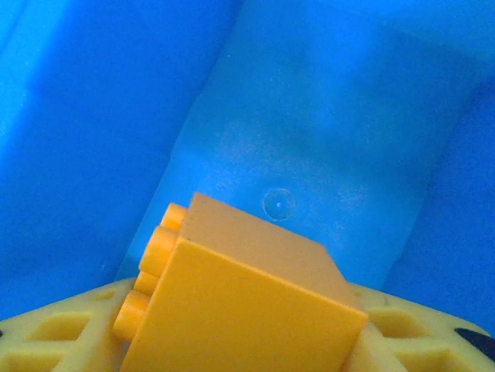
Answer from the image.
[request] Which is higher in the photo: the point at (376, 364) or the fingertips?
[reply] the fingertips
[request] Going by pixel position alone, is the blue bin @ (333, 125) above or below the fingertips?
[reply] above
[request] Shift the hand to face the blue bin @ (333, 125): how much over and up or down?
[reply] right by 5.7 centimetres; up by 1.8 centimetres
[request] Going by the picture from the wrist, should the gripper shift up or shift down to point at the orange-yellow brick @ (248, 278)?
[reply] up
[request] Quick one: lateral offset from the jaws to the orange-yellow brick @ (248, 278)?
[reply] right by 0.4 centimetres
